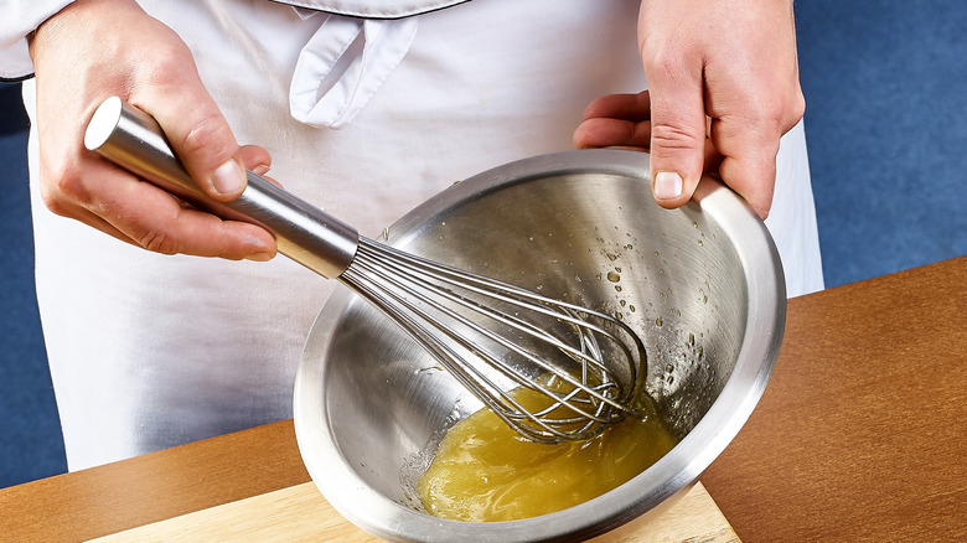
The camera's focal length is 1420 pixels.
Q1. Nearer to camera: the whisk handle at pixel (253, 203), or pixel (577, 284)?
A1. whisk handle at pixel (253, 203)

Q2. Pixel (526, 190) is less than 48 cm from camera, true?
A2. No

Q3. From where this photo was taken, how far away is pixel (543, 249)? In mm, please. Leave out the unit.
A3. 733

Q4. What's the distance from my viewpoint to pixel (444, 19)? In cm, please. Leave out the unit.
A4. 74.5

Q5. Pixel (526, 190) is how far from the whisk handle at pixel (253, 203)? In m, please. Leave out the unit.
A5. 0.163

